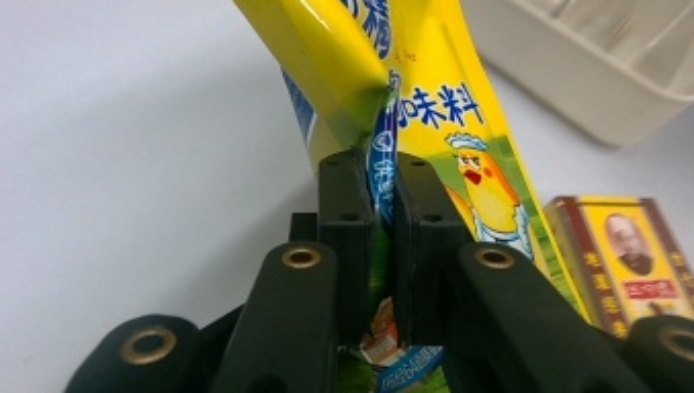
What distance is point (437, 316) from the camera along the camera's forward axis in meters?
0.090

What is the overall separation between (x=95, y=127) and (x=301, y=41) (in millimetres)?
154

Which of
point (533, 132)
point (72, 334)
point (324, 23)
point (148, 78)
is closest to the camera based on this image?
point (324, 23)

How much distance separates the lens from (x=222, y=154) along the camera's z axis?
0.730 ft

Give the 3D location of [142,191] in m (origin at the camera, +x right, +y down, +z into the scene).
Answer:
(-0.094, -0.002, 0.202)

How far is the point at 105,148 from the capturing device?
210 millimetres

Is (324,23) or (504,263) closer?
(504,263)

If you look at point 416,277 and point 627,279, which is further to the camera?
point 627,279

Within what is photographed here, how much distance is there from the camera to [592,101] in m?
0.261

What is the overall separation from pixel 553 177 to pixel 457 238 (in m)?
0.203

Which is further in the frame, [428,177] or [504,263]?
[428,177]

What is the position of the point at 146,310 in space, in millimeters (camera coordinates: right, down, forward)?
(-80, 45, 174)

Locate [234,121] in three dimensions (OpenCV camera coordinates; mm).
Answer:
(-59, -39, 235)

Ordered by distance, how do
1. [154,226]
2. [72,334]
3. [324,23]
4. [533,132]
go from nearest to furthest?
[324,23] < [72,334] < [154,226] < [533,132]

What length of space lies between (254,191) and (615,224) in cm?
17.7

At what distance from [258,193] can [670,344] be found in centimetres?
17.8

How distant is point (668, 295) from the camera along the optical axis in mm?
202

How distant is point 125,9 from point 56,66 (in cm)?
5.9

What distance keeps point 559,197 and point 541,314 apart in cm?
17.8

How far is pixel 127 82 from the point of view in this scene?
0.235 meters

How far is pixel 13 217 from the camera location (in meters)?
0.183

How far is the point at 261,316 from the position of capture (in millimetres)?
63

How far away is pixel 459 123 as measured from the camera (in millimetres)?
166
